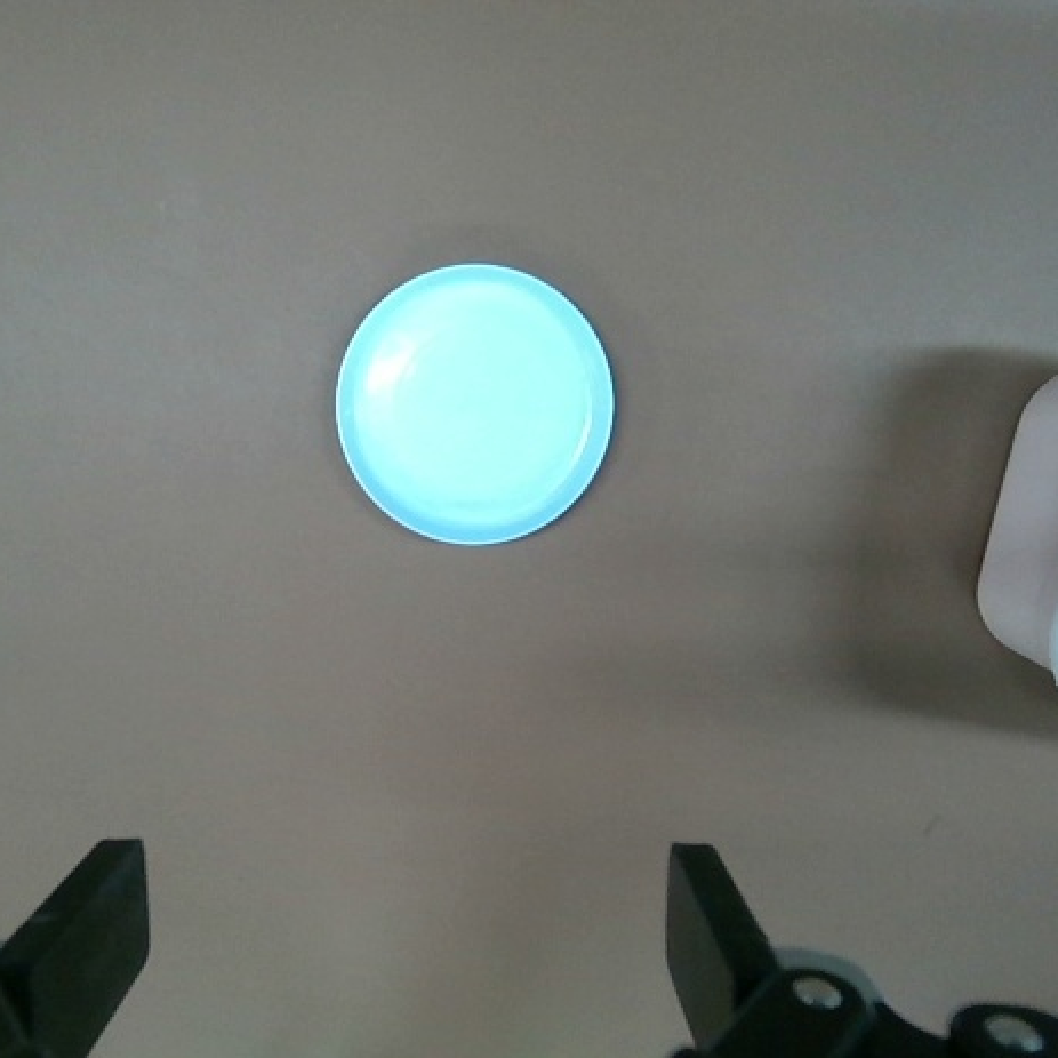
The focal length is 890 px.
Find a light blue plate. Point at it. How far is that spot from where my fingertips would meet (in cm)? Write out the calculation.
Where the fingertips would meet: pixel (406, 893), depth ≈ 16.4 cm
Light blue plate: pixel (478, 378), depth ≈ 60.1 cm
Forward = object depth - fingertip depth = 60.1 - 16.4 = 43.7 cm
Right of the fingertips ≈ 2.2 cm
Down from the fingertips ≈ -18.4 cm
Straight-line distance = √(forward² + right² + down²) = √(43.7² + 2.2² + (-18.4)²) = 47.5 cm
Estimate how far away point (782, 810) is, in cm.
64.5
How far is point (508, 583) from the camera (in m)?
0.629
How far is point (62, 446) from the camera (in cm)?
62.8
